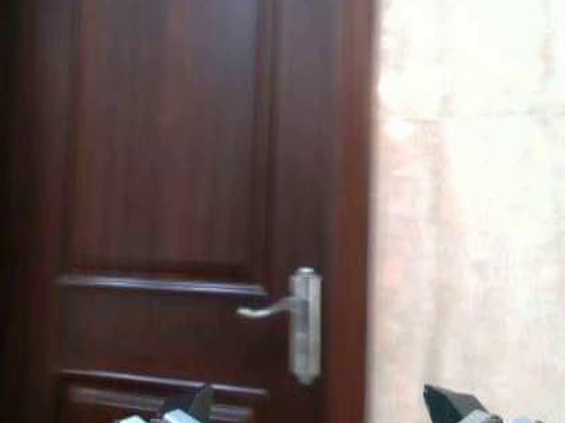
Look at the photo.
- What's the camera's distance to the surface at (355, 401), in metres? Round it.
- 0.61 m
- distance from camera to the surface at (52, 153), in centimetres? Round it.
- 93 cm
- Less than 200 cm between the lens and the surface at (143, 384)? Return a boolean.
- true
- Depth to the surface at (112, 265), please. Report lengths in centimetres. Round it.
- 87 cm
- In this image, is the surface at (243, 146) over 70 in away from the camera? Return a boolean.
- false
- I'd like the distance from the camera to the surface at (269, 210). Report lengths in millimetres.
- 790 mm
